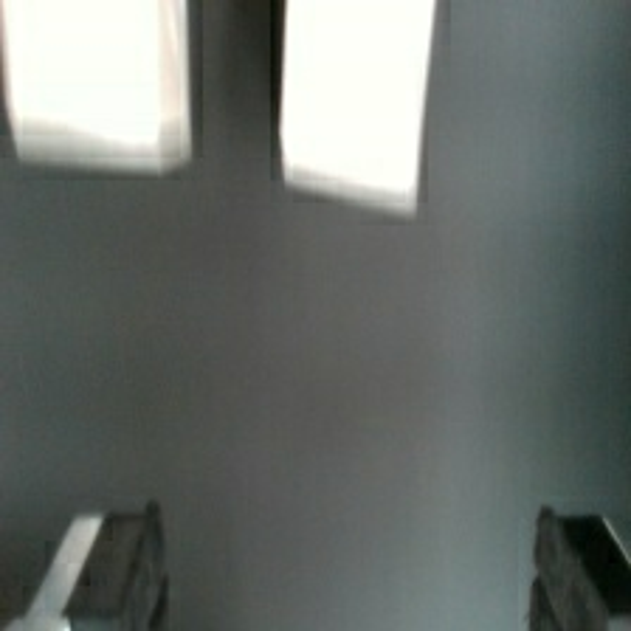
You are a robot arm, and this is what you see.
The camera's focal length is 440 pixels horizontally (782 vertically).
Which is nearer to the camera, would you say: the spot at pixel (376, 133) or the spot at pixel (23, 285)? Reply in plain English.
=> Should be the spot at pixel (376, 133).
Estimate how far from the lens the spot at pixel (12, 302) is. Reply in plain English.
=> It's roughly 12.8 centimetres from the lens.
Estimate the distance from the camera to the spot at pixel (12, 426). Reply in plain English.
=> Roughly 13.2 centimetres from the viewpoint.
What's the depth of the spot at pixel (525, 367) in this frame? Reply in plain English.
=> Somewhere near 14.2 centimetres.
